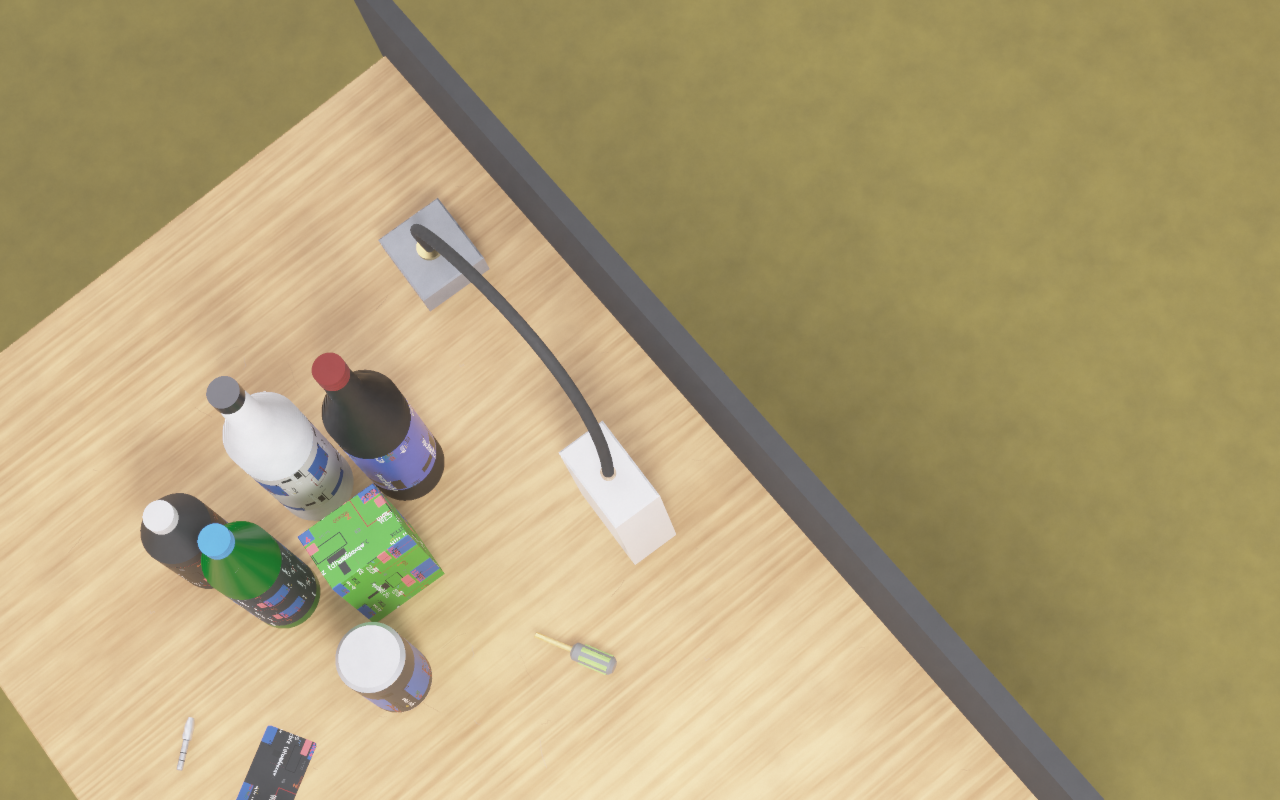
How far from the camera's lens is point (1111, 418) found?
277.9 cm

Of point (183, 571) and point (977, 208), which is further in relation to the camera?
point (977, 208)

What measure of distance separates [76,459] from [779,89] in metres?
1.320

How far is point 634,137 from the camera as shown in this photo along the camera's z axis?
2.998 metres

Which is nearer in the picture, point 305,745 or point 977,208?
point 305,745

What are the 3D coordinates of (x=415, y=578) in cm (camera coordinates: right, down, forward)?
(-21.7, 17.3, 194.5)

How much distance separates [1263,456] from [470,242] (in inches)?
49.23

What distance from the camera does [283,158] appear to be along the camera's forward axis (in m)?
2.152

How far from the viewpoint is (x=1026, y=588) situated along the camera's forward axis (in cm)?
272.1

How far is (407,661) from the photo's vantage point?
1.854 meters

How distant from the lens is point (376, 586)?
6.222 feet

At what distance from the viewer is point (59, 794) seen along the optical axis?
2795mm

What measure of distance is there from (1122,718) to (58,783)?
1.458m

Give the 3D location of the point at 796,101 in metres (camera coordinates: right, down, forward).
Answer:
(0.232, -0.443, 2.984)

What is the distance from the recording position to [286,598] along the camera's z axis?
1912mm

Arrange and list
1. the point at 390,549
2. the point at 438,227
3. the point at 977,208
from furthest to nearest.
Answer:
1. the point at 977,208
2. the point at 438,227
3. the point at 390,549

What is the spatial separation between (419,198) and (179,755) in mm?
620
